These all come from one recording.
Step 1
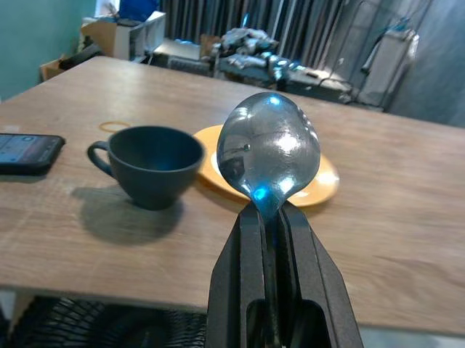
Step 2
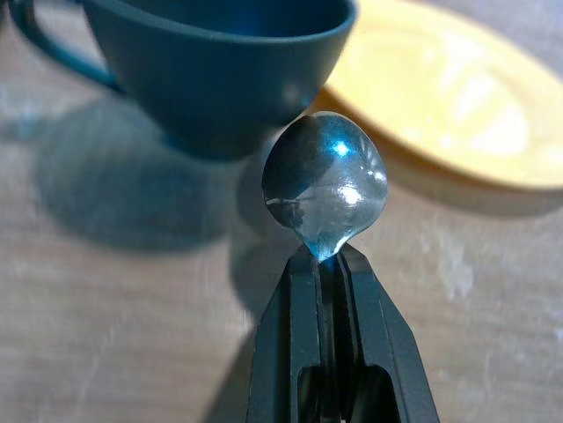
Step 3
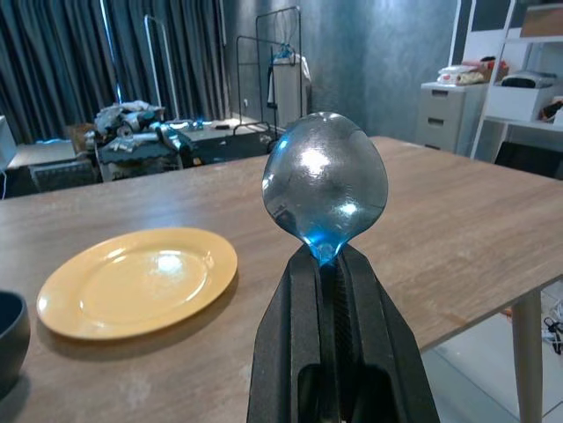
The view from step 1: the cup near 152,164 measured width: 9.4 cm
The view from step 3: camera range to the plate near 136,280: 40.9 cm
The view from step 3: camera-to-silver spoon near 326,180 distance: 11.0 cm
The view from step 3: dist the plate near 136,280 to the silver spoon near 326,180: 36.2 cm
